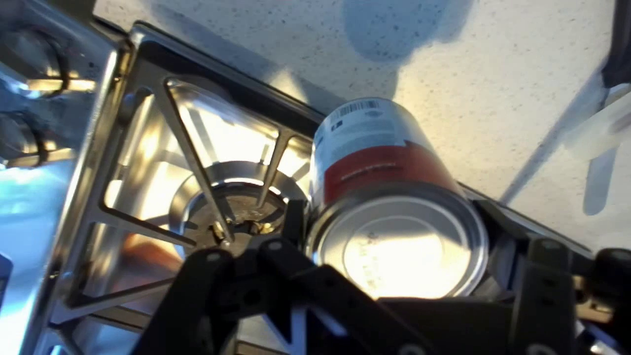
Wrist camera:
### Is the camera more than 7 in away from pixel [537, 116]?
yep

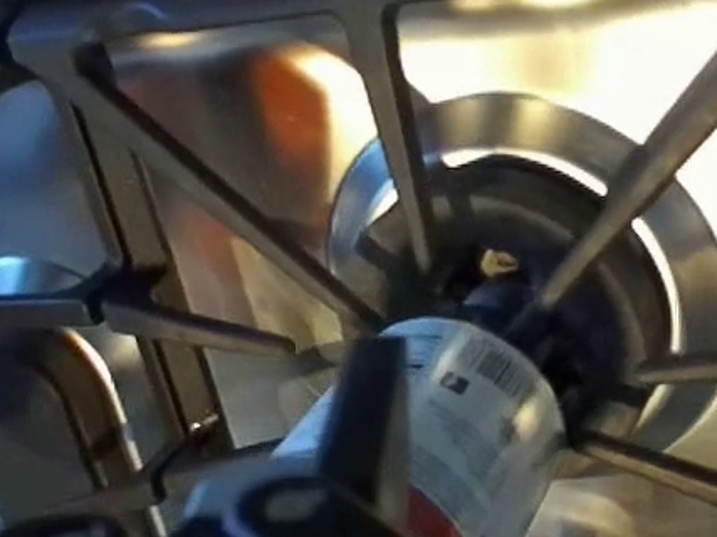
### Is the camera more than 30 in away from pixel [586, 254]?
nope

